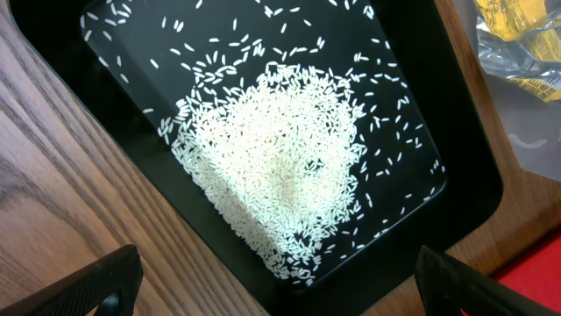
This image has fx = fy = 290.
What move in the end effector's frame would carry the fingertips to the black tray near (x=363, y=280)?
2.5 in right, 4.2 in down, 3.3 in forward.
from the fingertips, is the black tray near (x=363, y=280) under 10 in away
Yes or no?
Yes.
